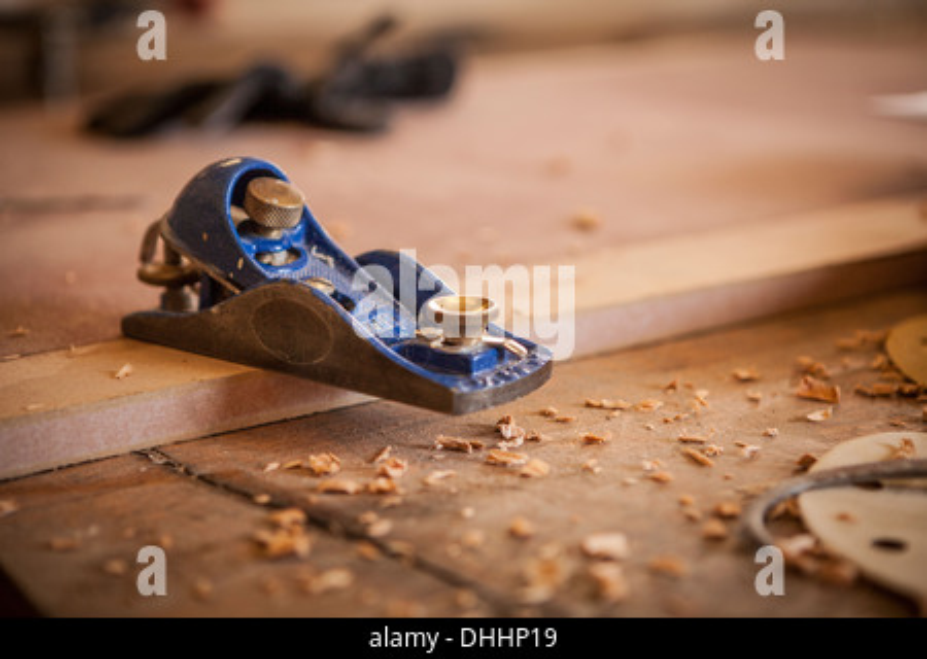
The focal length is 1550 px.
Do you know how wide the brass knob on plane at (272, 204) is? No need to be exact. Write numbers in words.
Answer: Two centimetres.
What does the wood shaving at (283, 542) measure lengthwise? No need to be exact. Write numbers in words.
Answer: Two centimetres.
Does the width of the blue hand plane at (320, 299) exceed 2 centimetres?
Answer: Yes.
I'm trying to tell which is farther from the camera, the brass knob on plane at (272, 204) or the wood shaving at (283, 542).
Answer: The brass knob on plane.
